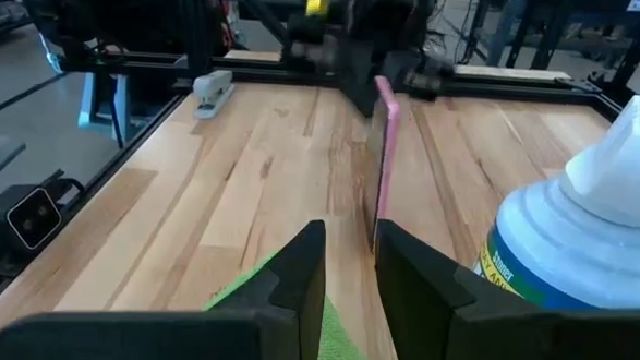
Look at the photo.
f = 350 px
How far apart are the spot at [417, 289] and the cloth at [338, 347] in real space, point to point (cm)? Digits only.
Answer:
15.4
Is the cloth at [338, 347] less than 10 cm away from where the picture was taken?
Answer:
No
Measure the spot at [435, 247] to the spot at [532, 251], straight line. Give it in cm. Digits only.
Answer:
22.0
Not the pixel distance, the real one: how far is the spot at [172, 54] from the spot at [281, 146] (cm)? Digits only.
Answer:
41.7
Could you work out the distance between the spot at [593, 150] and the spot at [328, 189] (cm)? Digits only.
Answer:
30.4
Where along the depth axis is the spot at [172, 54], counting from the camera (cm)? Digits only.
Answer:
73.4
